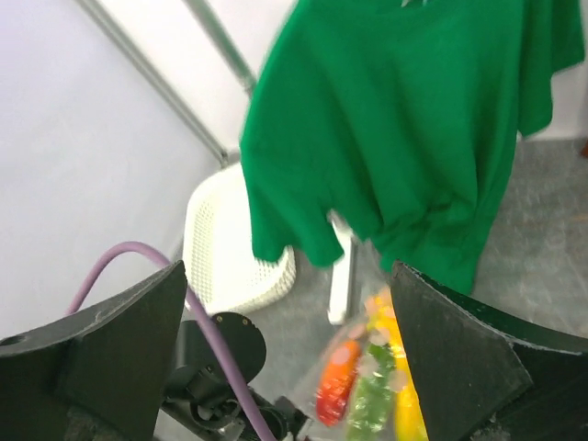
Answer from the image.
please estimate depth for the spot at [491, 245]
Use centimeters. About 57.3 cm.
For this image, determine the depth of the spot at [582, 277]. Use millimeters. About 493 mm.
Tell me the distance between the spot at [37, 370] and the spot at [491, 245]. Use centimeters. About 62.8 cm.
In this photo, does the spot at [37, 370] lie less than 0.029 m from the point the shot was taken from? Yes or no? No.
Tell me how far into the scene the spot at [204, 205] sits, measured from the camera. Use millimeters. About 881 mm.
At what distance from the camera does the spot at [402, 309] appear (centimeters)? About 13.5 cm.
